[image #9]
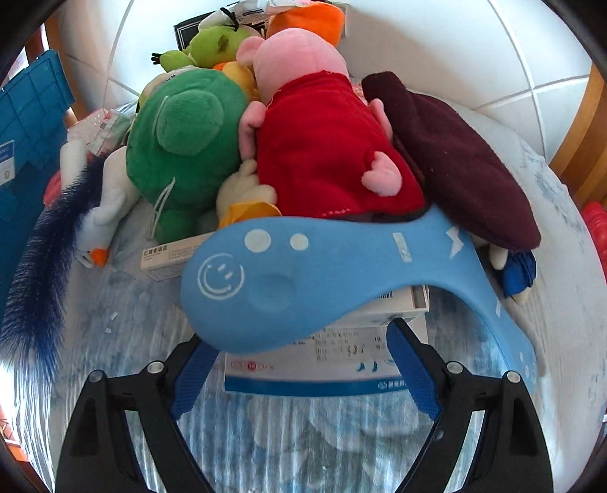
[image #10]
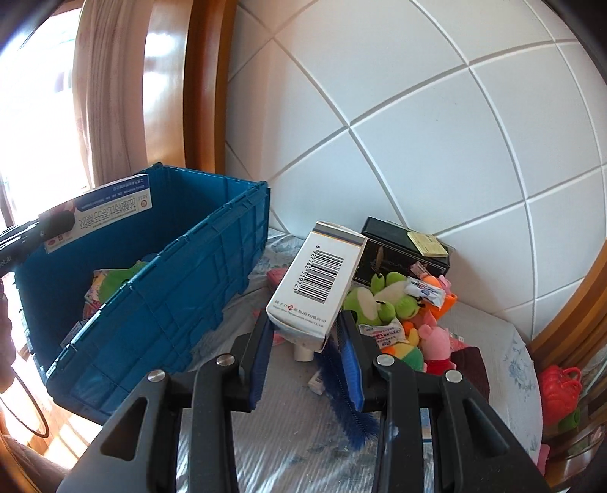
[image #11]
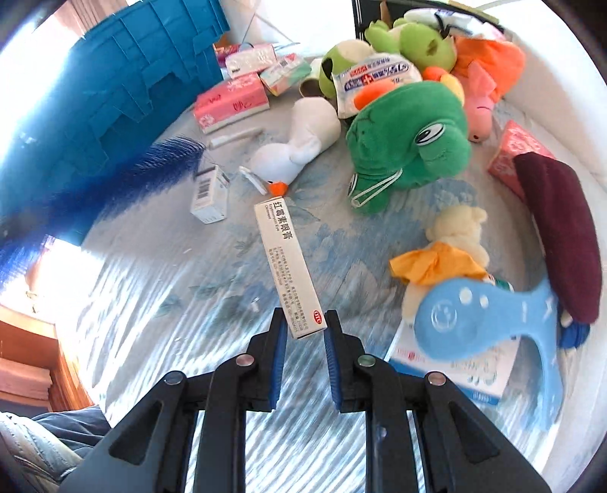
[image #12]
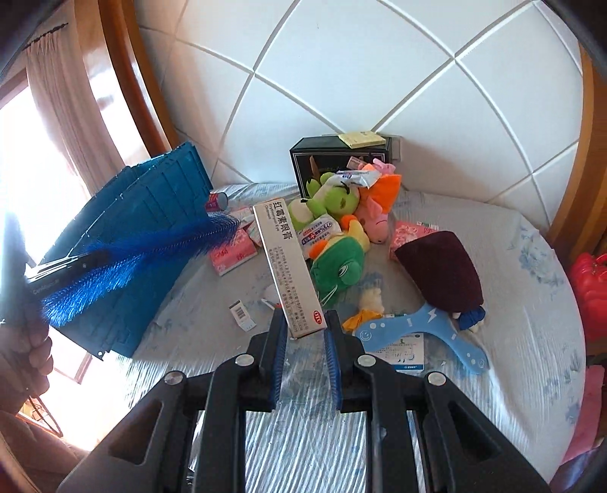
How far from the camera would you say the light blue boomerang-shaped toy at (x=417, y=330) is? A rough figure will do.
14 inches.
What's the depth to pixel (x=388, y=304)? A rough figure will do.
17 inches.
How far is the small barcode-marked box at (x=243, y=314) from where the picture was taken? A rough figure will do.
18 inches.
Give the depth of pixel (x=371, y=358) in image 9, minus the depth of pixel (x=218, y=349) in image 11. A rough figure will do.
-3 inches.
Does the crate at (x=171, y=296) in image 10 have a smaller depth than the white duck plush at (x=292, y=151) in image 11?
No.
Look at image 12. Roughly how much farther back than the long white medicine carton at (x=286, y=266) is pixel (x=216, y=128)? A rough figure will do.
27 inches.
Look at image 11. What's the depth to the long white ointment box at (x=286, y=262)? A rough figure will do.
4 inches.
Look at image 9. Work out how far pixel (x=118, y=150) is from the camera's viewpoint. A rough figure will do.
7 inches.
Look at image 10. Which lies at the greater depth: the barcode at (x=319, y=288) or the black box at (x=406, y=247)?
The black box.
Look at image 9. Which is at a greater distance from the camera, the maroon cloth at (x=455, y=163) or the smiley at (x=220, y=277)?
The maroon cloth.
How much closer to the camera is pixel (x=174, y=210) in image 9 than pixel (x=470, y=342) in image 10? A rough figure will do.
17 inches.
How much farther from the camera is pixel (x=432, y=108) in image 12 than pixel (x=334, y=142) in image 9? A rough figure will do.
15 inches.
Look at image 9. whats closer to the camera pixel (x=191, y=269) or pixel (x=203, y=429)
Pixel (x=191, y=269).
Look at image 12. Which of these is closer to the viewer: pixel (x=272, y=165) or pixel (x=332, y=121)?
Pixel (x=332, y=121).
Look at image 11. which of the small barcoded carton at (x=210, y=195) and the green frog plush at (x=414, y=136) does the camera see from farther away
The small barcoded carton.
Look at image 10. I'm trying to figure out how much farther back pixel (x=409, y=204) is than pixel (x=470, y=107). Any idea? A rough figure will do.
10 inches.
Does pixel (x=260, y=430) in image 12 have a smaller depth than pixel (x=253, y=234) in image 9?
No.
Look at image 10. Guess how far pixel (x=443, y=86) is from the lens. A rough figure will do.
16 inches.
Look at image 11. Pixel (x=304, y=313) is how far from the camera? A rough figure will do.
4 inches.
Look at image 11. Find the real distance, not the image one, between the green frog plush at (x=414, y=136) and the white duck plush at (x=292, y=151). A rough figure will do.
5 inches.
